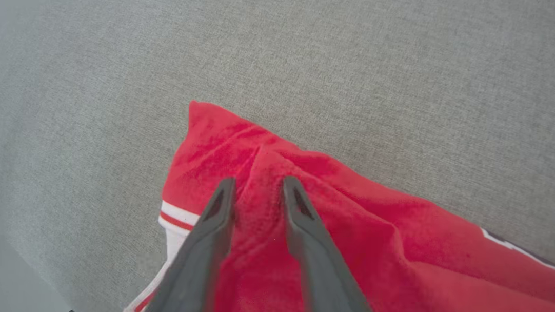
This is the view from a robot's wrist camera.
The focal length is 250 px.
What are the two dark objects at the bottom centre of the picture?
The fingers of a gripper
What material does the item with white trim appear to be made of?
It appears to be made of soft fabric.
If you measured from the camera, would point (93, 106) or the point at pixel (375, 51) be closer?
The closer one is the point at pixel (375, 51).
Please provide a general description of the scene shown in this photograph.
A crumpled red item with white trim lies on a grey, finely textured surface. Two dark gripper fingers extend into the view from the bottom edge, in front of the red item. The upper part of the surface is otherwise empty.
Is it point (141, 182) or point (358, 121) that's closer to the camera?
The closer one is point (358, 121).
